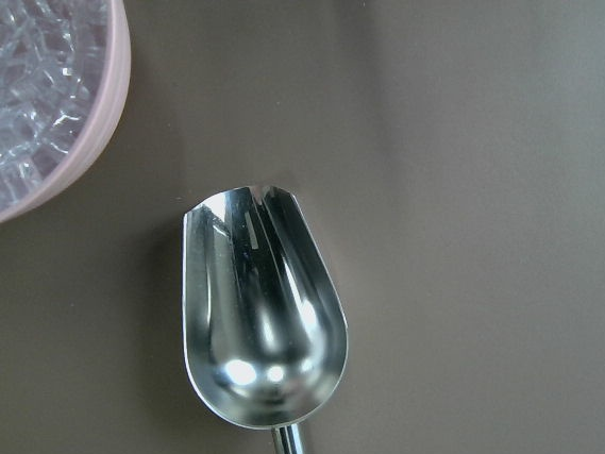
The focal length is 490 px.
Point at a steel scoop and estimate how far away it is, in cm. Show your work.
Position in the image: (266, 329)
Edge pixels: (185, 348), (346, 348)
Apparent size = 346 - 185 = 161 px
Real size ≈ 9.7 cm
Depth = focal length * real size / apparent size = 490 * 9.7 / 161 = 29.5 cm
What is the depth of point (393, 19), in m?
0.323
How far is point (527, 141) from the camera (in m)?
0.334
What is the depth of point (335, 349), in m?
0.303
